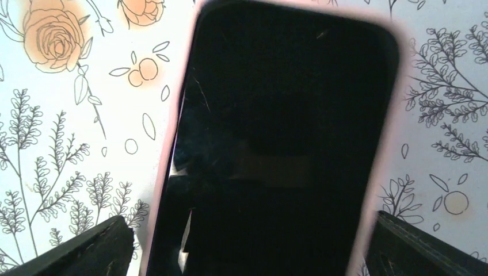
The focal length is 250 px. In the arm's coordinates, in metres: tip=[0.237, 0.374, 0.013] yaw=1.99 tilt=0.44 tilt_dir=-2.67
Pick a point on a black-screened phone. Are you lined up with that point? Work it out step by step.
Black-screened phone: at (282, 132)
Where the gripper would land: (250, 228)
Offset right in the image ≈ 0.012 m
Offset up in the image ≈ 0.036 m
Image right, in the arm's axes = (cos(yaw), sin(yaw)) = (cos(1.99), sin(1.99)) = (-0.407, 0.913)
Image up, in the arm's axes = (-sin(yaw), cos(yaw)) = (-0.913, -0.407)
Move = offset right × image right + offset up × image up = 0.012 × (-0.407, 0.913) + 0.036 × (-0.913, -0.407) = (-0.038, -0.004) m
Goal = tip + move = (0.237, 0.374) + (-0.038, -0.004) = (0.199, 0.370) m
Length of the move = √((-0.038)² + (-0.004)²) = 0.038 m
Lined up (within 0.02 m)? 0.038 ≥ 0.02, so no
